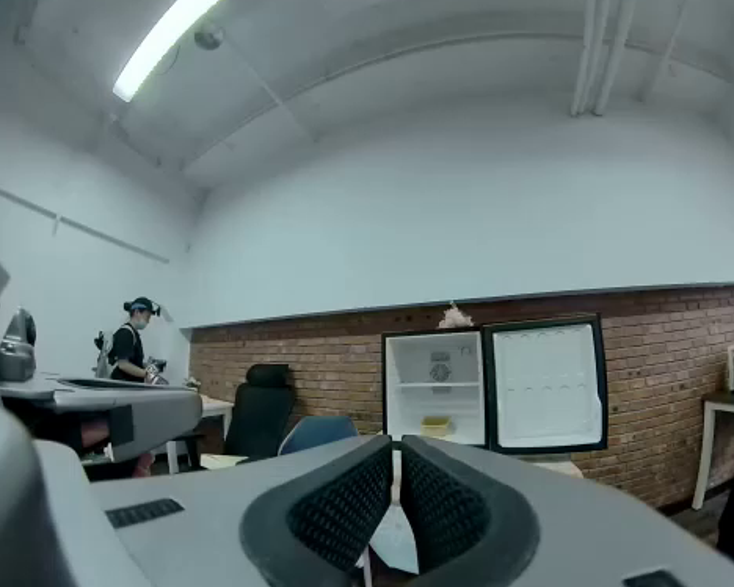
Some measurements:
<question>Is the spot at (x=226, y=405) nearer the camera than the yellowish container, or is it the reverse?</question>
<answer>Should be the yellowish container.</answer>
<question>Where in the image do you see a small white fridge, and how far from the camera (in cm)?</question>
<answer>(x=433, y=385), 103 cm</answer>
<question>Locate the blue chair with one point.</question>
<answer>(x=303, y=438)</answer>
